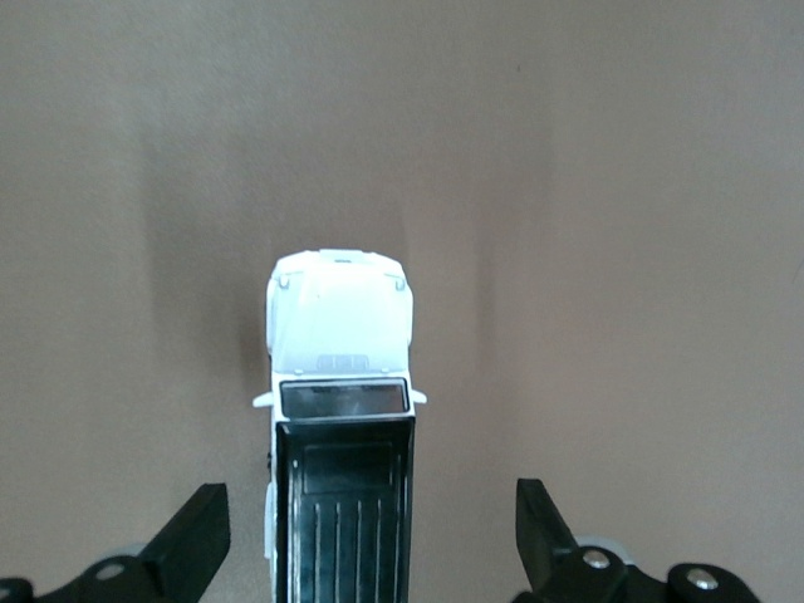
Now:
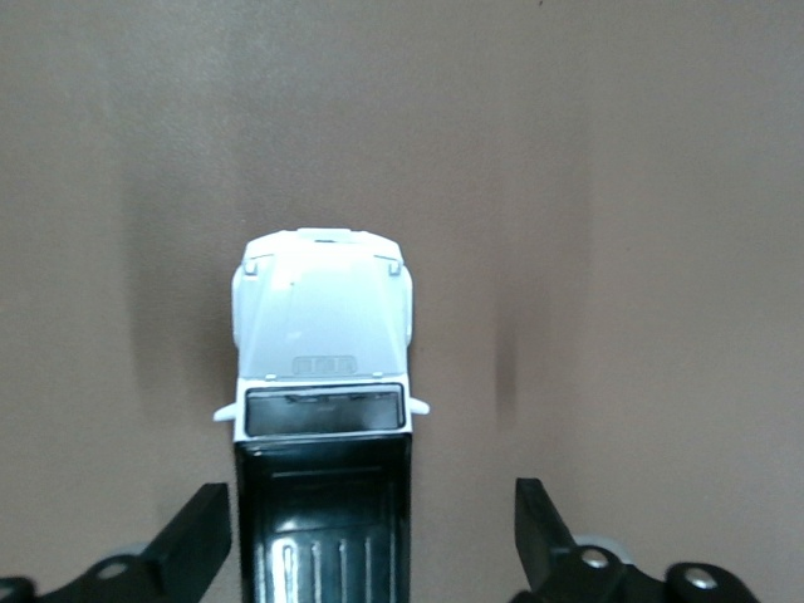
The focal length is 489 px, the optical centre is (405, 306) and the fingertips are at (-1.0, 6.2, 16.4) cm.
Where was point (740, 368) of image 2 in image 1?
[677, 369]
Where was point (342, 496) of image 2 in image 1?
[359, 465]
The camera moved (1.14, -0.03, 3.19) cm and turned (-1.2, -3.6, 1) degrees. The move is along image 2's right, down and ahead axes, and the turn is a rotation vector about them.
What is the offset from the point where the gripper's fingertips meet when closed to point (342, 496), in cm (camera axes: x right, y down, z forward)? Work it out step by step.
Match in image 1: (359, 465)
Lens distortion: small
With the camera's turn undone = (359, 465) rotated by (1.2, 3.6, -1) degrees = (393, 454)
Parallax in x = 393 - 342 = 51 px
Pixels from centre = 393 - 405 = -12 px
Depth = (focal length × move right - pixels from centre × move ahead) / parallax = (489 × 1.14 - (-12) × 3.19) / 51 = (557.46 - (-38.28)) / 51 = 595.74 / 51 = 11.7 cm
Right of the camera = (x - centre x) × depth / focal length = (342 - 405) × 11.7 / 489 = -1.5 cm
Down from the camera = (y - centre y) × depth / focal length = (496 - 306) × 11.7 / 489 = 4.5 cm
From the fingertips = (right, down, depth) - fingertips = (-1.5, 4.5, 11.7) - (-1.0, 6.2, 16.4) = (-0.5, -1.7, -4.7) cm
Would the fingertips close on that exact spot? no
